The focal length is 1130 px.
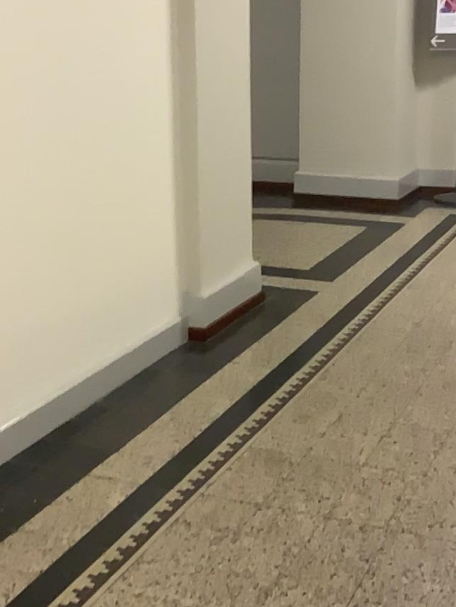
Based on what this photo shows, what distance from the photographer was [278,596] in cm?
298

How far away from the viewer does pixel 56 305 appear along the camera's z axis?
4092 millimetres

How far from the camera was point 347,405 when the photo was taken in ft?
13.9

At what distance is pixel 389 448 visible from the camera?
3864 millimetres

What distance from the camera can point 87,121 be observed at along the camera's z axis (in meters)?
4.19

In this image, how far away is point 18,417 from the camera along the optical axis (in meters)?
3.95

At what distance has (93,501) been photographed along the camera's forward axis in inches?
137

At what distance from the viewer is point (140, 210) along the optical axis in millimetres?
4709

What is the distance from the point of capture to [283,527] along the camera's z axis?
3332 mm
